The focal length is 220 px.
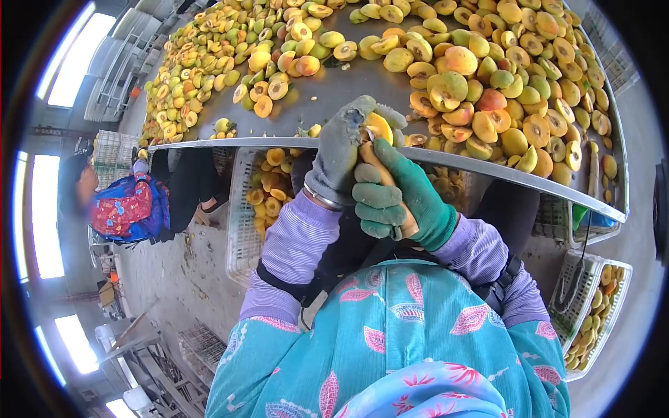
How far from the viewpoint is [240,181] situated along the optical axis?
766 millimetres

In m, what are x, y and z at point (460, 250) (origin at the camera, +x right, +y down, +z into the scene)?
(0.147, 0.047, 0.238)

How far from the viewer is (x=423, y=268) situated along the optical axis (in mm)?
275

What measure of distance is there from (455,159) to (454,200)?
27.3 centimetres

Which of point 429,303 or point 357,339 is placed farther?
point 429,303

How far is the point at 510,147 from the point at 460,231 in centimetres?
23.0

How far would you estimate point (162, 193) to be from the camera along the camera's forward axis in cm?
77.7

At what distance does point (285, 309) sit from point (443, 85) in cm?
45.2

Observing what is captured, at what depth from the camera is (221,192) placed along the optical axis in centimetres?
111.4

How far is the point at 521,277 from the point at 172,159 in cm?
166.4

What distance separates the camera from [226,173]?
114.2 cm

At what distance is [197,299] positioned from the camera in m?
1.245

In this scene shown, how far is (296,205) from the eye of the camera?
0.276 metres

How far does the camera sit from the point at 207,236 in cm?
121.3

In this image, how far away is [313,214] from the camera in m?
0.273

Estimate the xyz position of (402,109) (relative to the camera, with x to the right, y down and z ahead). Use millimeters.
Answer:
(126, -223, 409)

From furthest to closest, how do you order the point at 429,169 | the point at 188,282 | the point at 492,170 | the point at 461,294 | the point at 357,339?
1. the point at 188,282
2. the point at 429,169
3. the point at 492,170
4. the point at 461,294
5. the point at 357,339

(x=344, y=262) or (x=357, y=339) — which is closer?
(x=357, y=339)

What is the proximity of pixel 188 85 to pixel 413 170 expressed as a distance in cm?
96.6

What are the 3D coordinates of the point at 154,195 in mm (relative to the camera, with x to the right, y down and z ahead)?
(-898, -86, 727)

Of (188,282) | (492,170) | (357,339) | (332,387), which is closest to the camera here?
(332,387)

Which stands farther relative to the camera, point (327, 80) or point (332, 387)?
point (327, 80)

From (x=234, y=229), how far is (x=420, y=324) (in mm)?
777
